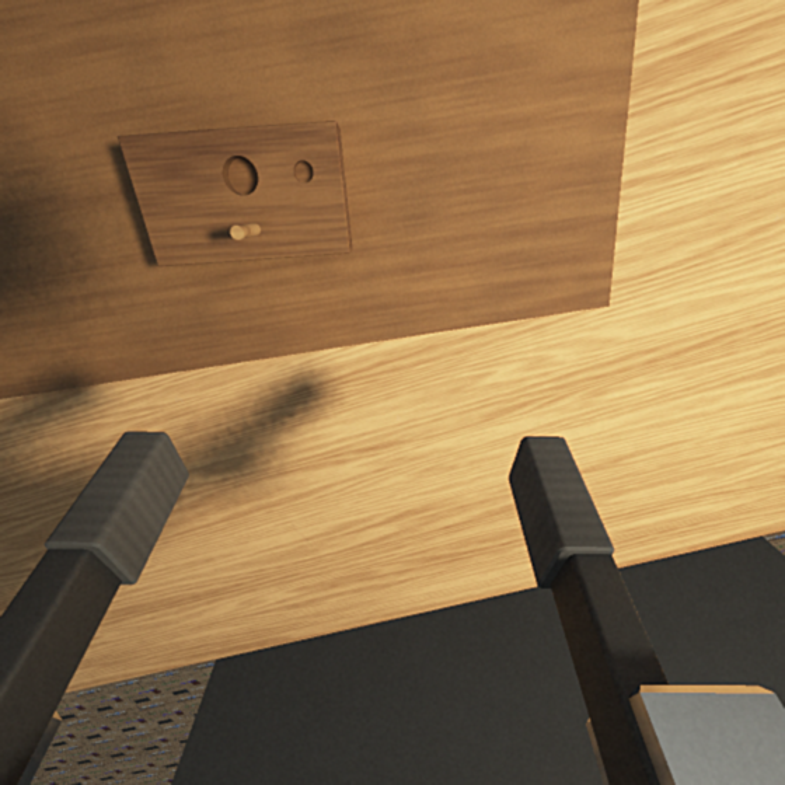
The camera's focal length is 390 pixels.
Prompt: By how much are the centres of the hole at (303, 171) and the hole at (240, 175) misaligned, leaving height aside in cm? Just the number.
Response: 2

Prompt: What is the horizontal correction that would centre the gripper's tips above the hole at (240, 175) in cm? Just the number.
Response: 8

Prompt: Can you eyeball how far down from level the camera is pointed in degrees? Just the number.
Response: 64

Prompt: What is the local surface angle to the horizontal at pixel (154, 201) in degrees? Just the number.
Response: 0

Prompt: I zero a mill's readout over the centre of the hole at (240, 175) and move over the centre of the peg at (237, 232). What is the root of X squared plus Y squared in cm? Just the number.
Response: 2

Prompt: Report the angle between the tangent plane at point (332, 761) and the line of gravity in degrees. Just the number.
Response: 0

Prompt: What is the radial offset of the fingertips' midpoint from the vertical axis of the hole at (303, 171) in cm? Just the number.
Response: 7

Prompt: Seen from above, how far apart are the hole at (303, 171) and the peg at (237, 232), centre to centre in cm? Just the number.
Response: 3

